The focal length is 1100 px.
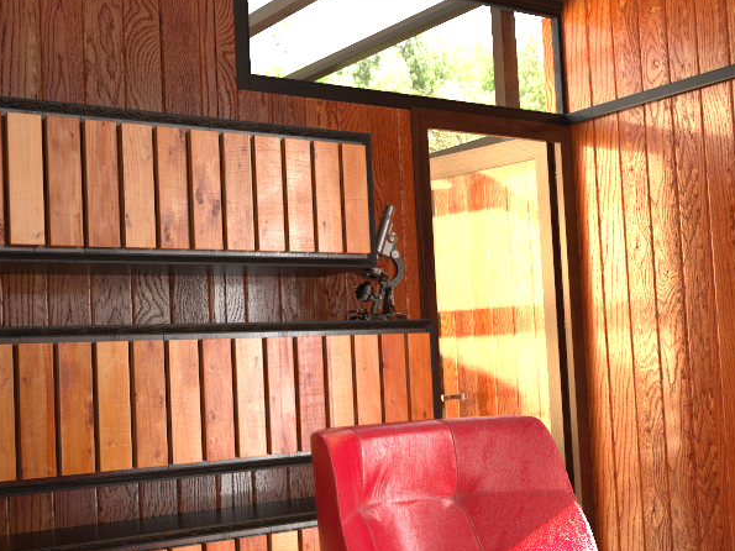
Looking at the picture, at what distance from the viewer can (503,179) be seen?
4253mm

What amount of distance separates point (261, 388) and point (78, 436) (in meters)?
0.51

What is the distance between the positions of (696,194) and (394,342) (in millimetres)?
1207

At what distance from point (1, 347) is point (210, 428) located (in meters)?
0.56

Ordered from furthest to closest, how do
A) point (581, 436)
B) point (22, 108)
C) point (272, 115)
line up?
point (581, 436) > point (272, 115) > point (22, 108)

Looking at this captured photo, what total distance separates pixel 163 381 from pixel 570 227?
6.14 feet

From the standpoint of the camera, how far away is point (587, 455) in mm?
3973

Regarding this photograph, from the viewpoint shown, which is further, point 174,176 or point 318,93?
point 318,93

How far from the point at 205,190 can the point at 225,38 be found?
0.66 metres

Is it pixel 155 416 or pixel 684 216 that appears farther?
pixel 684 216

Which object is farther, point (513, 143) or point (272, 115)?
point (513, 143)

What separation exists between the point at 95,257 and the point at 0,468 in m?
0.55

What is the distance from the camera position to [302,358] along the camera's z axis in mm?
2949

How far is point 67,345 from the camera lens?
8.46 feet

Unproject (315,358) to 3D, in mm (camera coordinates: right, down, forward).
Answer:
(-141, 227, 2974)

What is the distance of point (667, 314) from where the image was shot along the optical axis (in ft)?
12.2

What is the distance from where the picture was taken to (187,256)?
282 cm

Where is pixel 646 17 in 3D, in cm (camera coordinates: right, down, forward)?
(96, -89, 380)

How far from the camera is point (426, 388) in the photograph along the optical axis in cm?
319

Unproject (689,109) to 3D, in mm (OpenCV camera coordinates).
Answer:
(1066, -549, 3648)

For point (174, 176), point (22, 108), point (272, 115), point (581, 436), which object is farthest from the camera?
point (581, 436)

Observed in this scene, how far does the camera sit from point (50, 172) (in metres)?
2.60

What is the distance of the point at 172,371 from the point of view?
2725 millimetres
